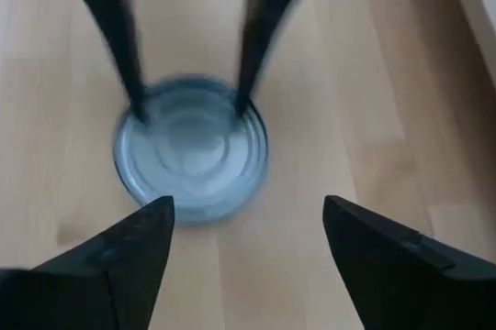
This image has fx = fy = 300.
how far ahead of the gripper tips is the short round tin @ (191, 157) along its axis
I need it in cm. 8.1cm
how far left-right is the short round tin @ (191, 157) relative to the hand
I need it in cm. left 2.7cm
